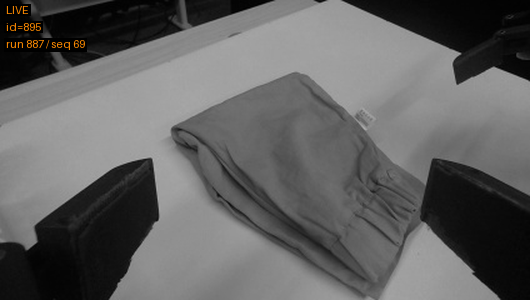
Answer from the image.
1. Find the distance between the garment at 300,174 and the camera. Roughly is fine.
about 23 cm
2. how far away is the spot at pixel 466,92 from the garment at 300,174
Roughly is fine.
about 32 cm
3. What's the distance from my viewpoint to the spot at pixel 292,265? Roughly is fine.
about 22 cm
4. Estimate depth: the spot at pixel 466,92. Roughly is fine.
about 39 cm
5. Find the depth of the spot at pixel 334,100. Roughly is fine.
about 32 cm
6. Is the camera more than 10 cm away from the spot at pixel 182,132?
yep
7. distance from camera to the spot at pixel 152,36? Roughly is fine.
about 164 cm
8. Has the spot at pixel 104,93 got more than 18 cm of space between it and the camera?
yep
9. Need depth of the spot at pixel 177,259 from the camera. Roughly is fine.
about 21 cm
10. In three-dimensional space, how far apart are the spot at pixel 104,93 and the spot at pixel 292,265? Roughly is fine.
about 29 cm
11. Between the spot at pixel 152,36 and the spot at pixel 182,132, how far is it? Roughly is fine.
about 165 cm
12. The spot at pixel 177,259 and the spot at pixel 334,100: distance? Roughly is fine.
about 24 cm
